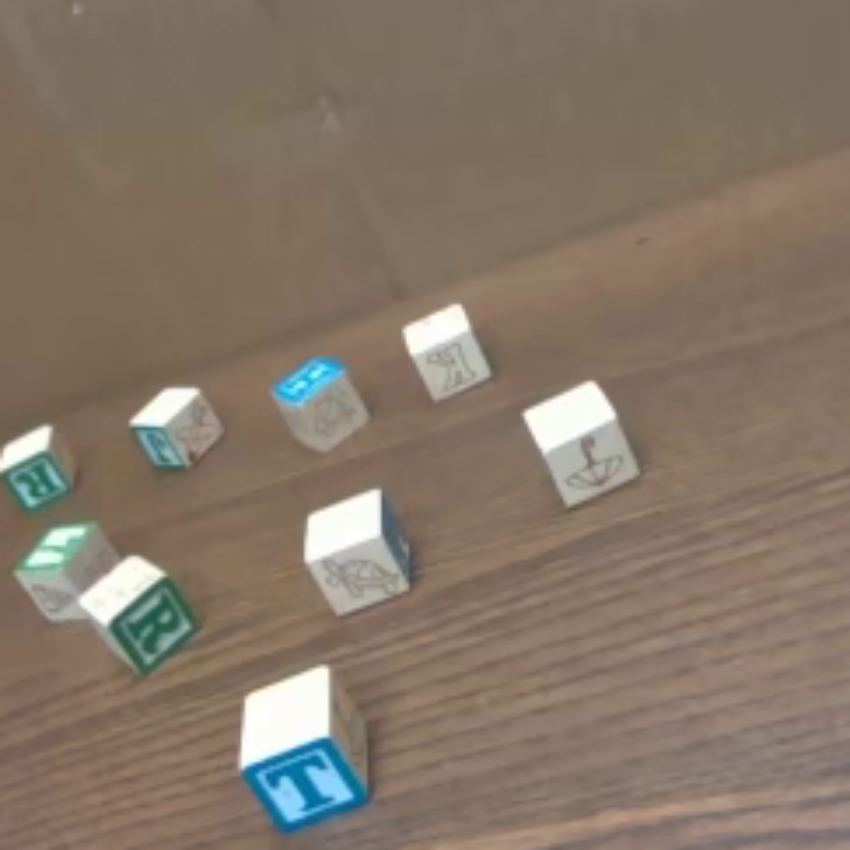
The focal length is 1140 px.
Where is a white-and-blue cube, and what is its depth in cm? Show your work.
Pixel: (323, 414)
Opposite edges: (299, 367), (341, 440)
Apparent size = √((341 - 299)² + (440 - 367)²) = 84 px
Physical size ≈ 3.9 cm
Depth = focal length · physical size / apparent size = 1140 · 3.9 / 84 = 52.9 cm
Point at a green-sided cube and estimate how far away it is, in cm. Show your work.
Pixel: (68, 561)
Opposite edges: (40, 602), (100, 534)
Apparent size = √((100 - 40)² + (602 - 534)²) = 91 px
Physical size ≈ 3.9 cm
Depth = focal length · physical size / apparent size = 1140 · 3.9 / 91 = 48.9 cm
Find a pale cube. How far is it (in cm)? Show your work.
Pixel: (355, 540)
Opposite edges: (339, 506), (376, 604)
Apparent size = √((376 - 339)² + (604 - 506)²) = 105 px
Physical size ≈ 3.8 cm
Depth = focal length · physical size / apparent size = 1140 · 3.8 / 105 = 41.3 cm
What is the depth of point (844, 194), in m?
0.540
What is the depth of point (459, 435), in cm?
49.9
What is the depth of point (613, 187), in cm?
60.3
